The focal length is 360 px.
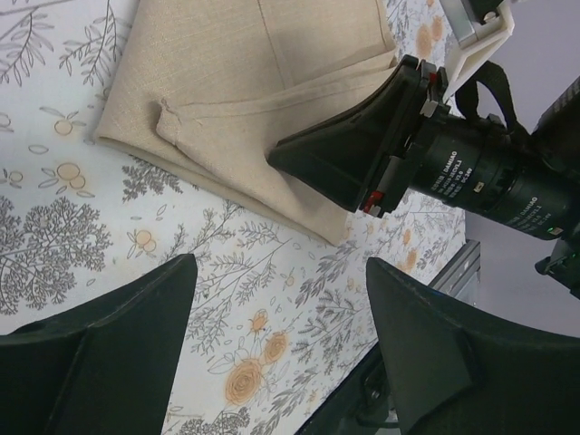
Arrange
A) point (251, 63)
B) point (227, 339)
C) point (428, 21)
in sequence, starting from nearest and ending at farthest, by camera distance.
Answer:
point (251, 63) < point (227, 339) < point (428, 21)

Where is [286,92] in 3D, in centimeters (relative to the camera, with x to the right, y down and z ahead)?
(0.3, -10.7, 29.7)

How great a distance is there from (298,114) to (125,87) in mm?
147

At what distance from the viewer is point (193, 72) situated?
0.236m

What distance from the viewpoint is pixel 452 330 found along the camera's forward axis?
0.244ft

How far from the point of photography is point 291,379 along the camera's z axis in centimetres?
35.8

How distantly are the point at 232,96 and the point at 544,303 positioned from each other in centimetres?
67.6

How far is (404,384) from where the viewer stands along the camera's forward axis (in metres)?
0.102

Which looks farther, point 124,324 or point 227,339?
point 227,339

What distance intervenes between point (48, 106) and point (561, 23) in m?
0.597

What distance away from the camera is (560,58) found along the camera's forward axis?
1.566 ft

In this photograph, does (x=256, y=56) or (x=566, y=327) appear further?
(x=566, y=327)

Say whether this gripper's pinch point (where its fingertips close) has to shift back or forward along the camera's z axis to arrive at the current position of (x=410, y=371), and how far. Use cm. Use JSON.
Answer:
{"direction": "back", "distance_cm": 5.2}

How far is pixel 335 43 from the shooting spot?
332mm

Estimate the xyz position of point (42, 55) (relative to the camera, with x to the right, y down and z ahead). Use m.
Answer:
(-0.126, -0.086, 0.183)

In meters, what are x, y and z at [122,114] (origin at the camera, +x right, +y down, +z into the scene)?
(-0.093, -0.062, 0.205)

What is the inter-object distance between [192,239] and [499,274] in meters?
0.644

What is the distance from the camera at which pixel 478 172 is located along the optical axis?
8.61 inches

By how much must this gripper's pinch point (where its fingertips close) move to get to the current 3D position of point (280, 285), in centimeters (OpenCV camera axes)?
(-0.1, 4.1, 17.9)

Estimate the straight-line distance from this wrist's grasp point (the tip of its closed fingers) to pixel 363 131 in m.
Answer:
0.125

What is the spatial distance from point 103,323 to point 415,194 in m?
0.465

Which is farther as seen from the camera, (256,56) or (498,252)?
(498,252)

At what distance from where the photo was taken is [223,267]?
0.282 metres

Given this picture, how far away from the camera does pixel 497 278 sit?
683 mm

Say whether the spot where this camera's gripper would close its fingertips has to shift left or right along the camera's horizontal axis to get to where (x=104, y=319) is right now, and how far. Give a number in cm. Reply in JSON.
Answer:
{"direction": "left", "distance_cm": 3.9}

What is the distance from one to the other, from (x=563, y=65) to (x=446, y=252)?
30.4cm

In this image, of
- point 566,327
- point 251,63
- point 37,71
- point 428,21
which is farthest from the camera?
point 566,327
